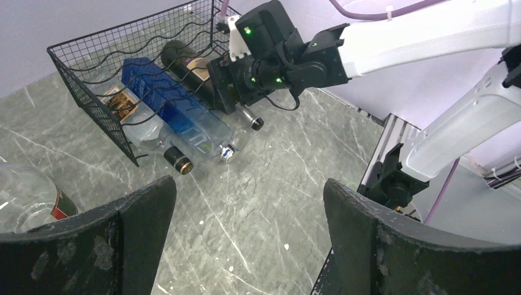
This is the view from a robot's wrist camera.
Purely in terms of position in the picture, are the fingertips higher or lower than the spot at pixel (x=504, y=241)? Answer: The fingertips are higher in the picture.
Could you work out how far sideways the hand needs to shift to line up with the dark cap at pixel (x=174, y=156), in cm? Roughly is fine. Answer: It comes to 14 centimetres left.
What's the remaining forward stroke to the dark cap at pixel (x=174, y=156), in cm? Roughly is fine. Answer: I'd say 20 centimetres.
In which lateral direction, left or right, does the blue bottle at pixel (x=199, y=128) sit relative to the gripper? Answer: The answer is left.
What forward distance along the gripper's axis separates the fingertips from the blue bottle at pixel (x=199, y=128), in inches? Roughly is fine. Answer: Approx. 10 inches.
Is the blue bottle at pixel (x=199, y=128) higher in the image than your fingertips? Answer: Yes.
